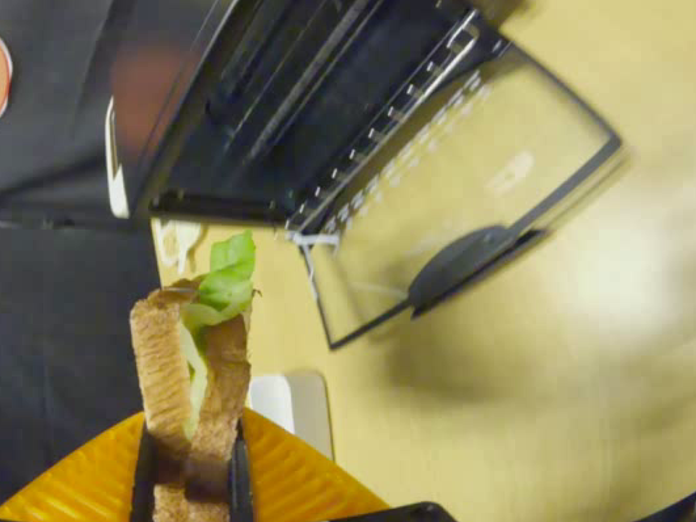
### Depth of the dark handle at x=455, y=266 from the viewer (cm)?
The dark handle at x=455, y=266 sits about 31.6 cm away.

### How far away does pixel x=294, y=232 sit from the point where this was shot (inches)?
Pixel x=294, y=232 sits about 16.0 in away.

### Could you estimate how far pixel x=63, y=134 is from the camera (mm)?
About 608 mm.

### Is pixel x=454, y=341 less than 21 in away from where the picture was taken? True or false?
True.

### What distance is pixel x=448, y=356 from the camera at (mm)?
Somewhere near 310 mm.

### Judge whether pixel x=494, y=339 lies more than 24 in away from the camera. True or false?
False.

